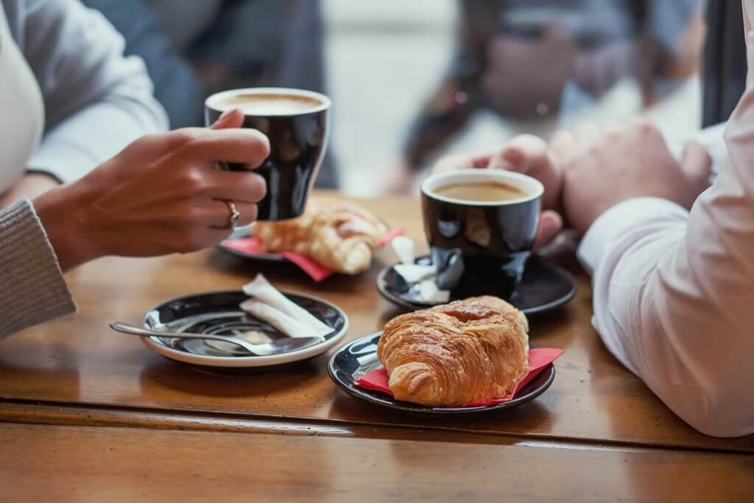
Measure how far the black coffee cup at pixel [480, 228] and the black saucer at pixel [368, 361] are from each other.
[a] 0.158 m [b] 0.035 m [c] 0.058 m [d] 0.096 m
a
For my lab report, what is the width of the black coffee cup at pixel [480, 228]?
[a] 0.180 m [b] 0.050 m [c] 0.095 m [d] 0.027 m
c
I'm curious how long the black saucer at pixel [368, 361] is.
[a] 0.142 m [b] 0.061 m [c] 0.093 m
a
